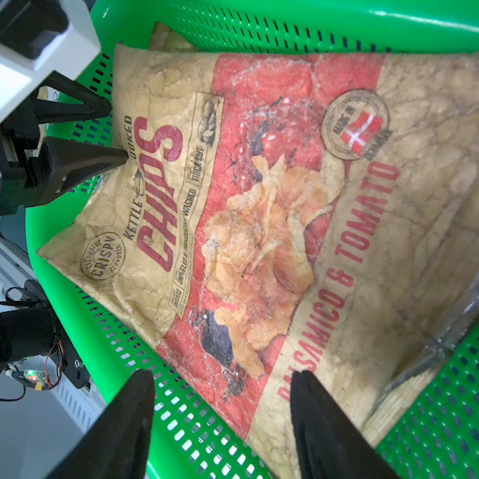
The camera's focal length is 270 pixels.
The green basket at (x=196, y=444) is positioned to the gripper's left.
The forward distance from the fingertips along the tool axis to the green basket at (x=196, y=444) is 3 cm.
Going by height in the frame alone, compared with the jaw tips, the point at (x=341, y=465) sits lower.
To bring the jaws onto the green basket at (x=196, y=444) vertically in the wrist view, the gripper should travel 10 cm down.
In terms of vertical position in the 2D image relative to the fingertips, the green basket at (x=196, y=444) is further down.
